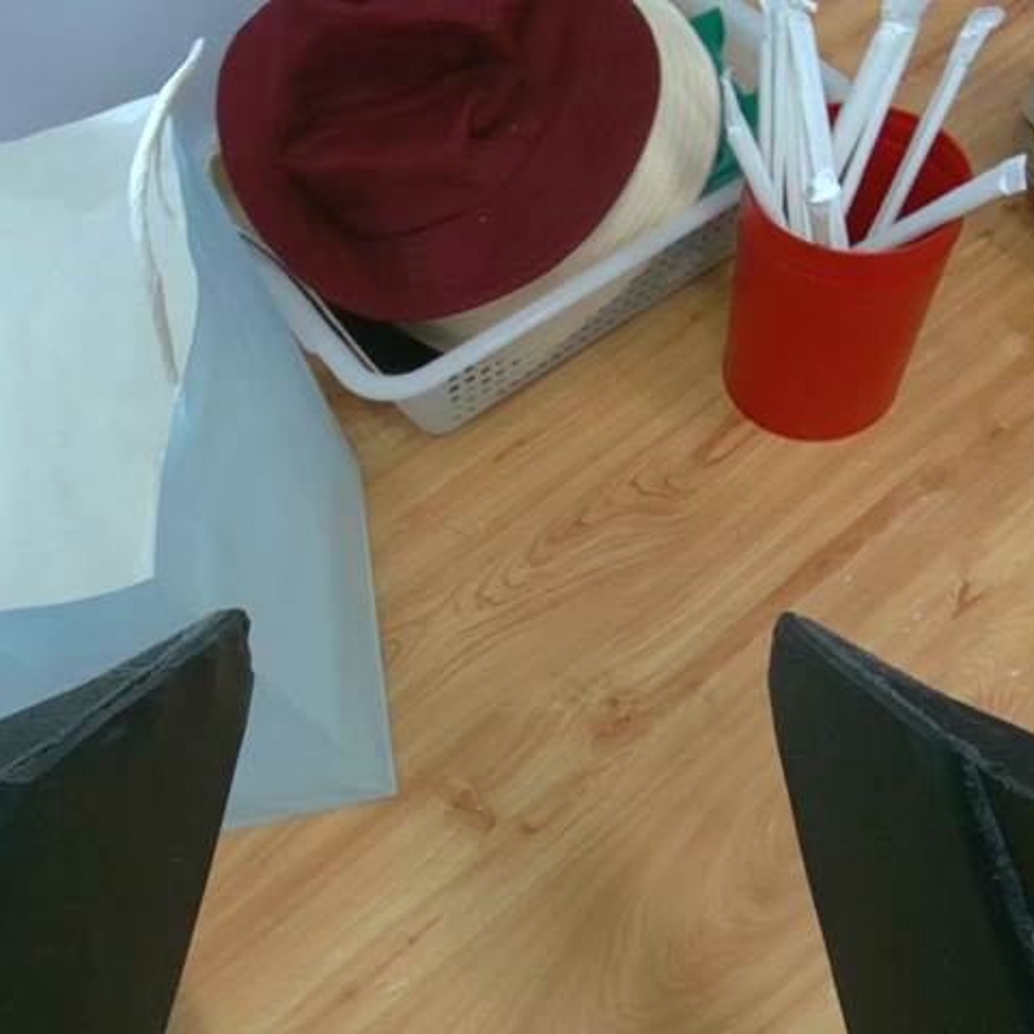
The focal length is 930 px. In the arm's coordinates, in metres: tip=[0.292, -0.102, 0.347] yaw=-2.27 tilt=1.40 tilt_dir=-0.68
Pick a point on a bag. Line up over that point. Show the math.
Bag: pixel (70, 472)
Going straight down, the gripper lands at: (618, 919)
Gap right in the picture ≈ -0.252 m
Gap up in the picture ≈ 0.191 m
Picture right, in the arm's axes = (cos(yaw), sin(yaw)) = (cos(-2.27), sin(-2.27)) = (-0.644, -0.765)
Picture up, in the arm's axes = (-sin(yaw), cos(yaw)) = (0.765, -0.644)
Move = gap right * picture right + gap up * picture up = -0.252 * (-0.644, -0.765) + 0.191 * (0.765, -0.644) = (0.308, 0.070) m
Target = tip + move = (0.292, -0.102) + (0.308, 0.070) = (0.600, -0.032) m
Distance to move = sqrt(0.308^2 + 0.070^2) = 0.316 m
Lined up before the move (within 0.02 m)? 0.316 >= 0.02, so no
